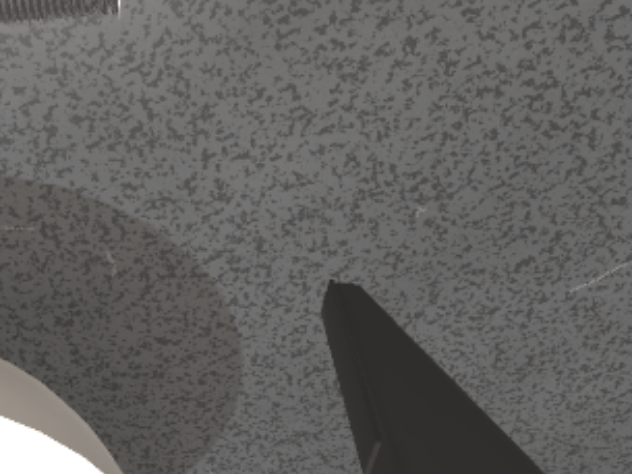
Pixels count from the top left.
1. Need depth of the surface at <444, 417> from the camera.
4 inches
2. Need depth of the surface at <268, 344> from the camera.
10 inches
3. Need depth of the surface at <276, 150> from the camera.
8 inches
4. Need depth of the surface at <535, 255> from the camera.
10 inches
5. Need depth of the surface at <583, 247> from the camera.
10 inches
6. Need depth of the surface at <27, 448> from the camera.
10 inches
